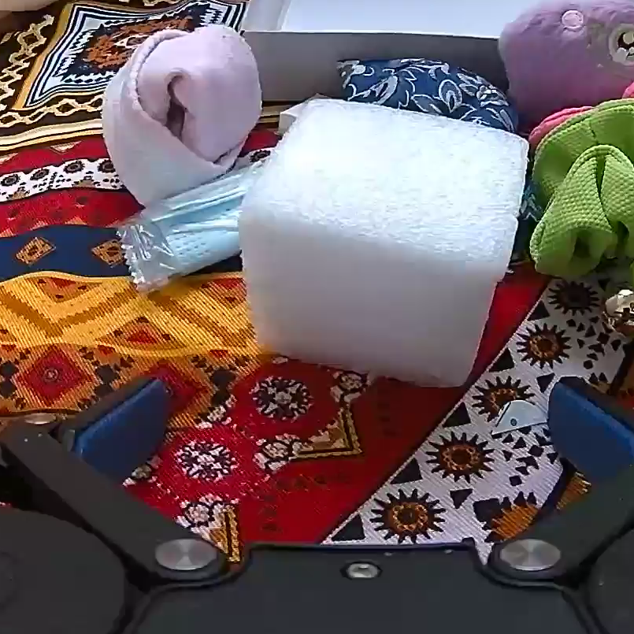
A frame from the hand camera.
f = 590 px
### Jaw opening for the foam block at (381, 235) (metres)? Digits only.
0.059

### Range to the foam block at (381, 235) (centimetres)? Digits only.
12.5

